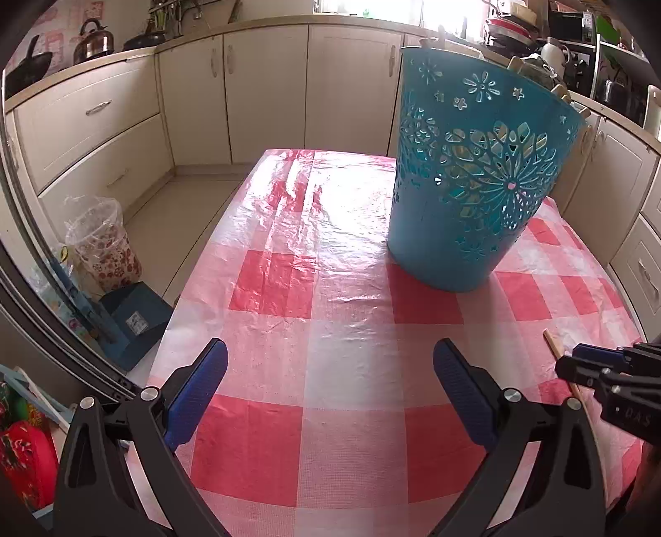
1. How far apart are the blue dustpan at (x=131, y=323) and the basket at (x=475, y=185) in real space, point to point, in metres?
About 0.826 metres
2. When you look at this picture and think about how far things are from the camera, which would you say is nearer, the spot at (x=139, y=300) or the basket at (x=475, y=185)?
The basket at (x=475, y=185)
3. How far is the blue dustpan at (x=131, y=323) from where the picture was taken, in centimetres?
About 56.9 centimetres
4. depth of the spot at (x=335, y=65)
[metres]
About 0.781 metres
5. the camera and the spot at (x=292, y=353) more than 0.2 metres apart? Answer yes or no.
No
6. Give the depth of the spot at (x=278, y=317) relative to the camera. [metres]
About 0.159 metres
